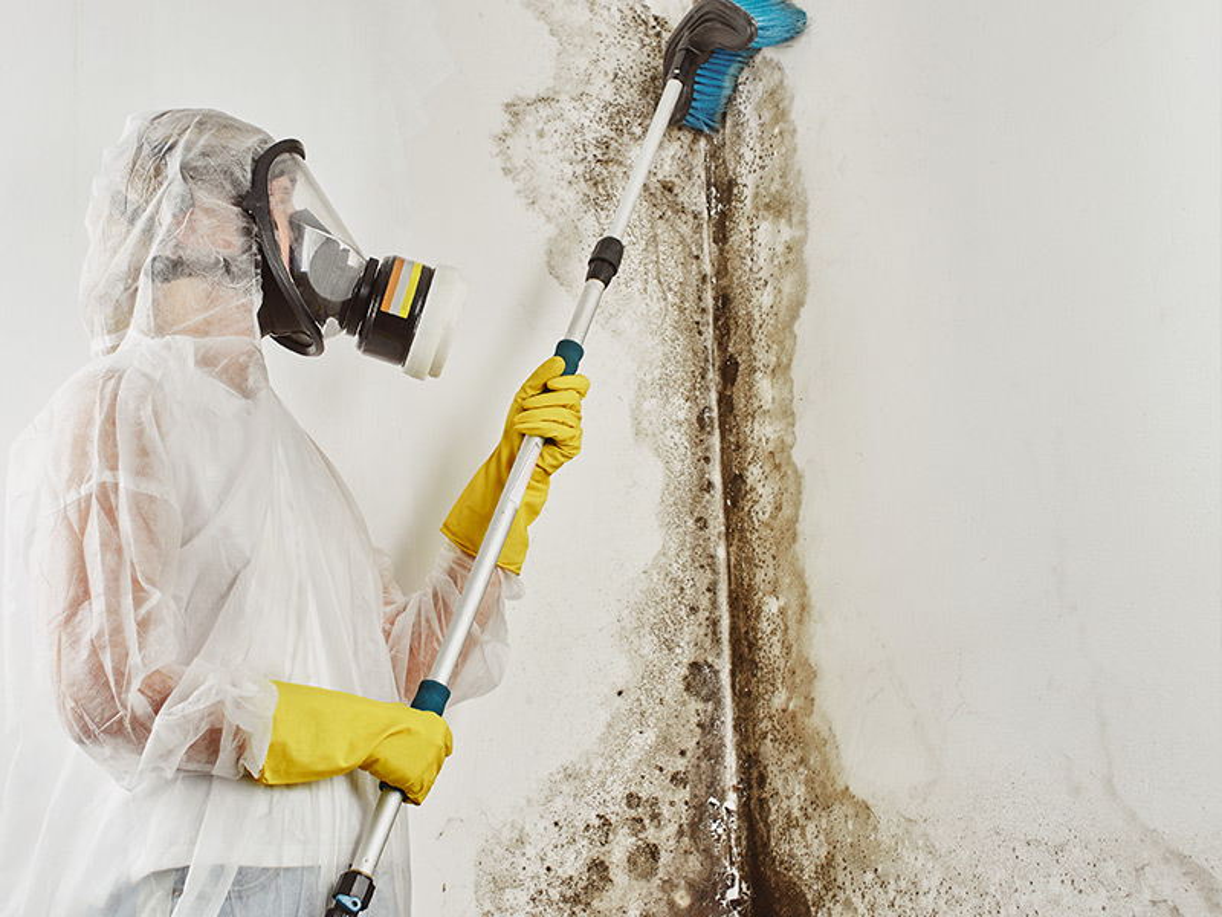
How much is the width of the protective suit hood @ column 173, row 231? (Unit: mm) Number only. 212
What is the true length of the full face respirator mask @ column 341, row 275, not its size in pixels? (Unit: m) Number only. 0.259
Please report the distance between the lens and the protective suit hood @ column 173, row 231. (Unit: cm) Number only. 136.1
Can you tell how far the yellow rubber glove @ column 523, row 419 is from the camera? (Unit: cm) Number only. 163.6
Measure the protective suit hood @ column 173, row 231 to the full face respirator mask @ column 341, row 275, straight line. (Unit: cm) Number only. 18.5
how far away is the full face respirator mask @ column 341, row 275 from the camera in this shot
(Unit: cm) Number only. 149.1
